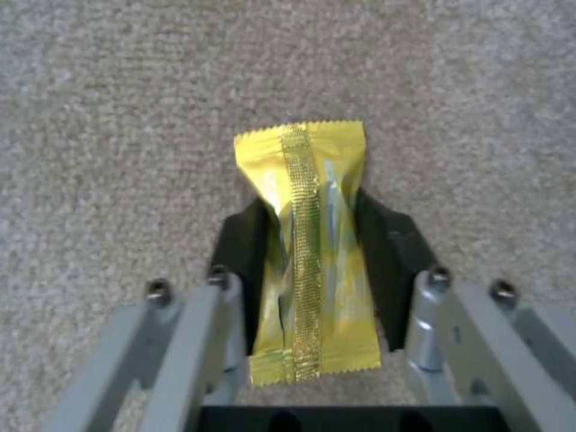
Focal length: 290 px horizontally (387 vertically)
The distance between the lens and the surface at [401, 217] is 102mm.
The camera is separated from the surface at [227, 185] by 137mm.
A string stretched from the surface at [304, 156] to the surface at [510, 228] would measure 115mm.
Measured from the camera, the farther of the surface at [263, 323] and the surface at [510, 228] is the surface at [510, 228].
The surface at [304, 156] is at a depth of 115mm.
Comparing the surface at [471, 313] and the surface at [538, 83], the smaller distance from the camera belongs to the surface at [471, 313].
distance from the surface at [401, 217] to the surface at [538, 83] is roughly 109mm
From the surface at [471, 313] to the surface at [227, 185] it is 104mm.
